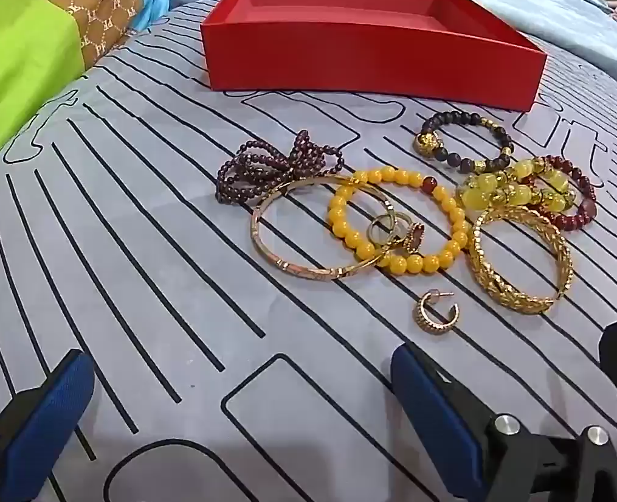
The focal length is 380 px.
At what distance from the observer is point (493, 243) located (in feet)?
0.53

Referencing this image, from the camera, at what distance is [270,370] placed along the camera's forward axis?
0.397ft

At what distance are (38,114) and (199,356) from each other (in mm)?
248

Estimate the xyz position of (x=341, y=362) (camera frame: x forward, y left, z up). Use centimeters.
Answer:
(12.4, -1.2, -3.8)

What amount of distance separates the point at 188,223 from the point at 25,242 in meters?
0.09

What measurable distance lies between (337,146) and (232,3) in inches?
7.60

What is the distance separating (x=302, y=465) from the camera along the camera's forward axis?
0.332ft

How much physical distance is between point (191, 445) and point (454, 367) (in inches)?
3.67

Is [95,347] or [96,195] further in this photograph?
[96,195]

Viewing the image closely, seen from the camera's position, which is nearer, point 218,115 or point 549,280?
point 549,280

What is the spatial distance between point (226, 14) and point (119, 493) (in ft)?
1.04

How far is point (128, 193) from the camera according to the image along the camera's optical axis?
0.554ft

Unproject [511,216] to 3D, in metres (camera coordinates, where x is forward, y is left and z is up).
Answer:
(0.172, -0.105, 0.016)

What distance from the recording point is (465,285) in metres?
0.15

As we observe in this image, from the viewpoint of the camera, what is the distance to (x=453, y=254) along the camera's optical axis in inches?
6.00

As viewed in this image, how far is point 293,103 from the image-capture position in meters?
0.22

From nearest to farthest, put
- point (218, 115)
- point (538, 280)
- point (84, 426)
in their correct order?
point (84, 426) → point (538, 280) → point (218, 115)

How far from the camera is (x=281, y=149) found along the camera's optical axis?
19.3cm

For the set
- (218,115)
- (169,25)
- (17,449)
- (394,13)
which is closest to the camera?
(17,449)

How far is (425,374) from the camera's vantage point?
9.6cm

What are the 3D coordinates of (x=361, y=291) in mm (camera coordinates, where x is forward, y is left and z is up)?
(143, -21, -16)

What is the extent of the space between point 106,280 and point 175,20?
0.35 m

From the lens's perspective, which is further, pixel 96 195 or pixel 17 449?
pixel 96 195
